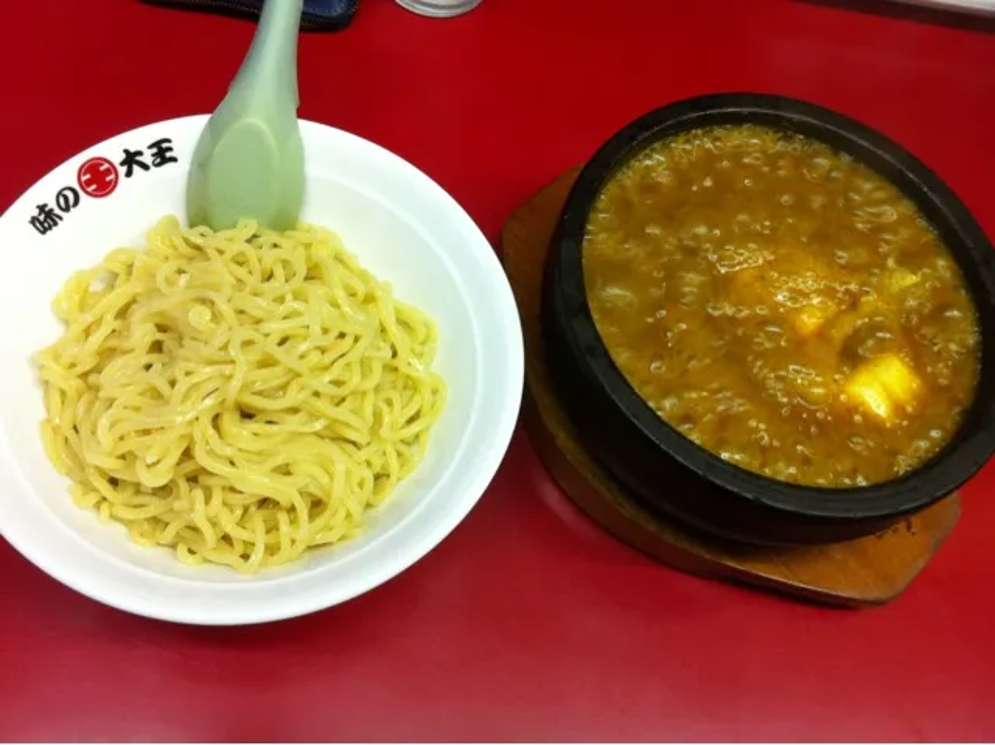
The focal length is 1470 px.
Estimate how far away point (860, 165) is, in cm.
62.3
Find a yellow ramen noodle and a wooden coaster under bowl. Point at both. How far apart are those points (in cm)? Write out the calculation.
Yellow ramen noodle: pixel (237, 392), depth ~ 55.3 cm
Wooden coaster under bowl: pixel (670, 538), depth ~ 58.1 cm
Difference in the image plane ~ 17.7 cm
Depth difference = 58.1 - 55.3 = 2.8 cm
Total distance = sqrt(difference in the image plane**2 + depth difference**2) = sqrt(17.7**2 + 2.8**2) = 17.9 cm
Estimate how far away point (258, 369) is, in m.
0.564
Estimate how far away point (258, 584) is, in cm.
53.1
